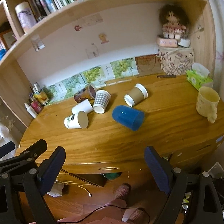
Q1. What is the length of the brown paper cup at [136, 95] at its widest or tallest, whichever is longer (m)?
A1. 0.100 meters

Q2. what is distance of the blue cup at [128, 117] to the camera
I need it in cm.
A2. 35.3 centimeters

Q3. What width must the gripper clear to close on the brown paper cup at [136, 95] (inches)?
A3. 2.5 inches

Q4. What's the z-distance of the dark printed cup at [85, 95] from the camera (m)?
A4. 0.545 meters

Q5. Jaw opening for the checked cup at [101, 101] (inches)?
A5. 2.4 inches

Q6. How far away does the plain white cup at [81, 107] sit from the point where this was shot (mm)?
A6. 489 millimeters

